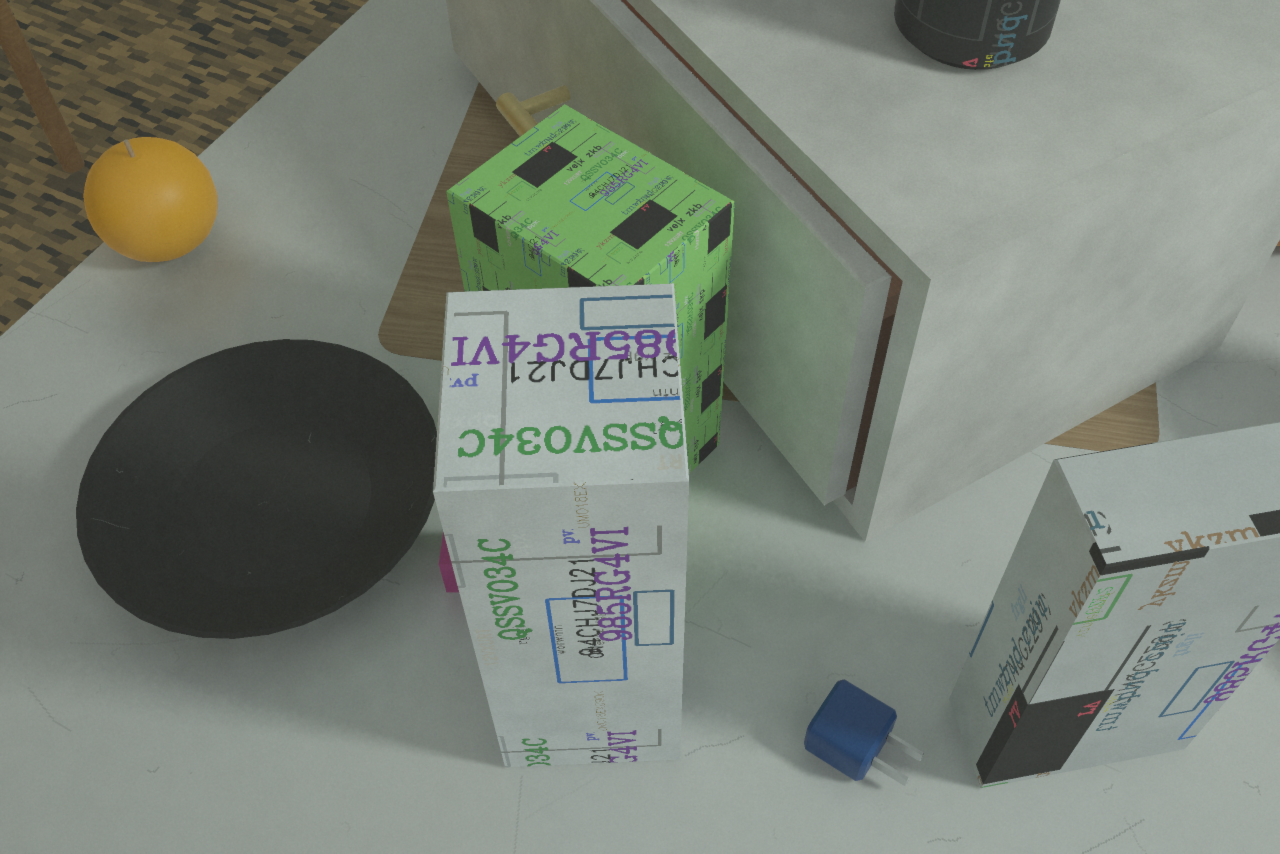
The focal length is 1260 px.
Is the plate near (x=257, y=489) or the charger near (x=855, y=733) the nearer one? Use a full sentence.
For the plate near (x=257, y=489) versus the charger near (x=855, y=733), closer to the camera is the charger.

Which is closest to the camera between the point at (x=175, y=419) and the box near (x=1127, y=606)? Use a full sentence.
Looking at the point at (x=175, y=419) and the box near (x=1127, y=606), what sits nearer the lens is the box near (x=1127, y=606).

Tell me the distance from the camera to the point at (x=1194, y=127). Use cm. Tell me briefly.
The point at (x=1194, y=127) sits 49.1 centimetres from the camera.

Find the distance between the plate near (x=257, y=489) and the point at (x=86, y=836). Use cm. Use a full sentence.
The straight-line distance between the plate near (x=257, y=489) and the point at (x=86, y=836) is 17.0 centimetres.

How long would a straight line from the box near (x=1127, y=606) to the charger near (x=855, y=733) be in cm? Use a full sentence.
The distance separating the box near (x=1127, y=606) and the charger near (x=855, y=733) is roughly 14.4 centimetres.

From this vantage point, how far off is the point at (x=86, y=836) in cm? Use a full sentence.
The point at (x=86, y=836) has a depth from the camera of 51.1 centimetres.

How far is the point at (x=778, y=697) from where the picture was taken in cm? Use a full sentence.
From the viewpoint of this photo, the point at (x=778, y=697) is 54.3 centimetres away.

